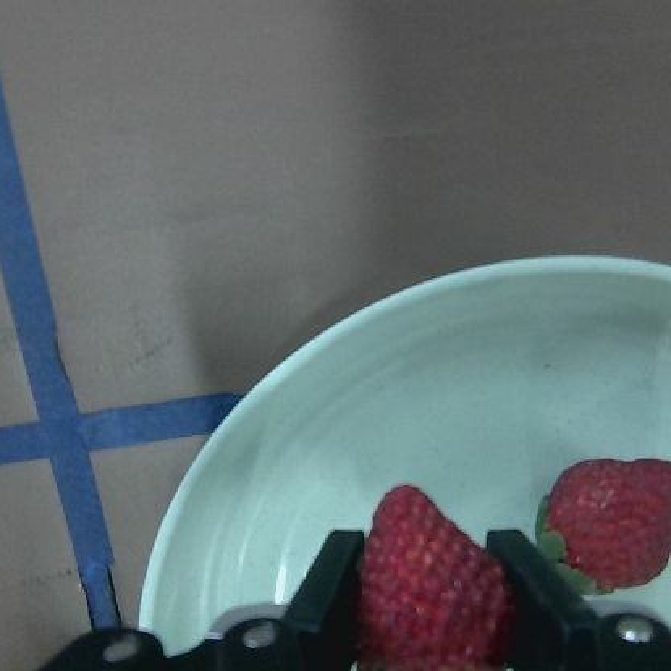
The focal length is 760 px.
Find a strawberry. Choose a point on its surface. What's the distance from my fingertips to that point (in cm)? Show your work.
Where the fingertips would meet: at (428, 569), depth ≈ 15.9 cm
Strawberry: at (437, 602), depth ≈ 13.1 cm
Forward = object depth - fingertip depth = 13.1 - 15.9 = -2.8 cm
Right of the fingertips ≈ 0.0 cm
Down from the fingertips ≈ -0.1 cm
Distance = sqrt(forward^2 + right^2 + down^2) = sqrt((-2.8)^2 + 0.0^2 + (-0.1)^2) = 2.8 cm
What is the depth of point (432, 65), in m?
0.172
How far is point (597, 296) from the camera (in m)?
0.174
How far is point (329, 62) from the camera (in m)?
0.171
